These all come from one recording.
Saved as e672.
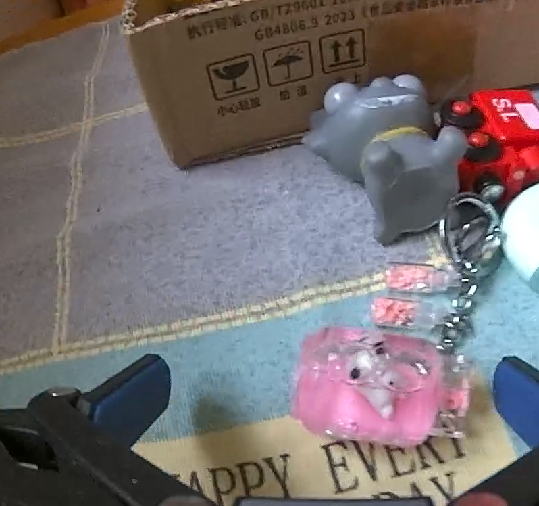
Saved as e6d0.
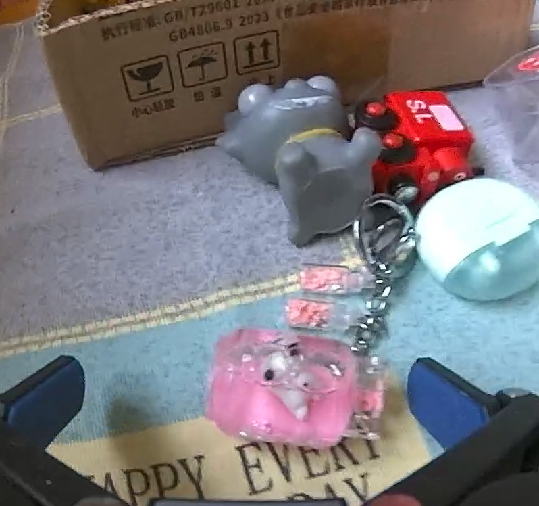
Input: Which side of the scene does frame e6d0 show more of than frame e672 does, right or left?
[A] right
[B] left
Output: A
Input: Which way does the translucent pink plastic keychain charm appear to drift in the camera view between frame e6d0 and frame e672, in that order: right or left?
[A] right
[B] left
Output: A
